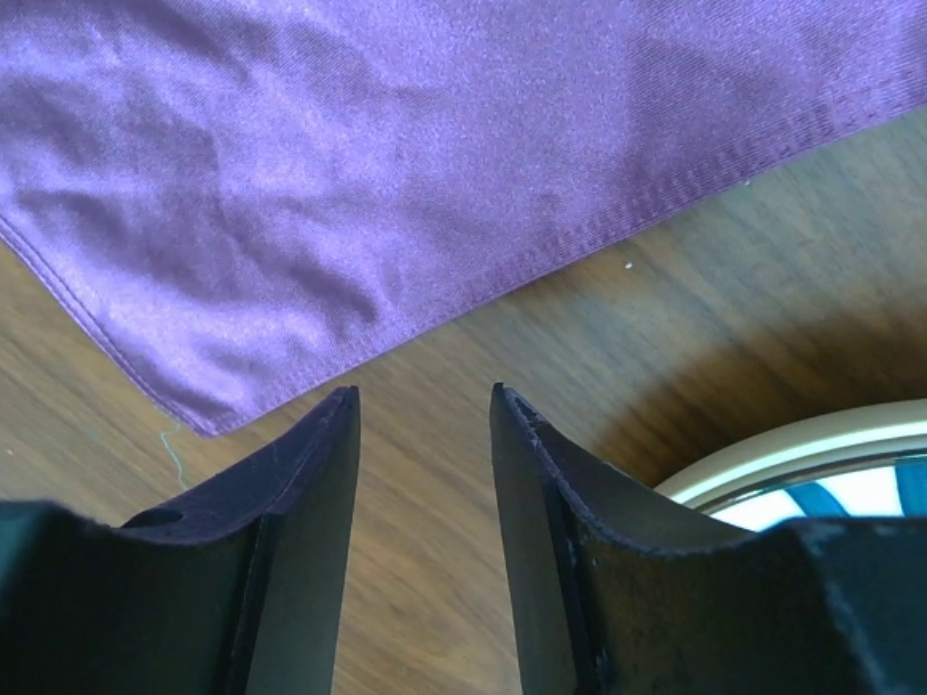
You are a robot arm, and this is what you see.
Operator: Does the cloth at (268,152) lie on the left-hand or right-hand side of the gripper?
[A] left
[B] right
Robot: A
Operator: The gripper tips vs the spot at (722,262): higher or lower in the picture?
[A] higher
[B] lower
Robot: B
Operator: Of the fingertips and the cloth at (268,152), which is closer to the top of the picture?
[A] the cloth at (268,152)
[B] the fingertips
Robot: A
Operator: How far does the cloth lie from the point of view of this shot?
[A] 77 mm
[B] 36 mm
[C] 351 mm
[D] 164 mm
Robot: D
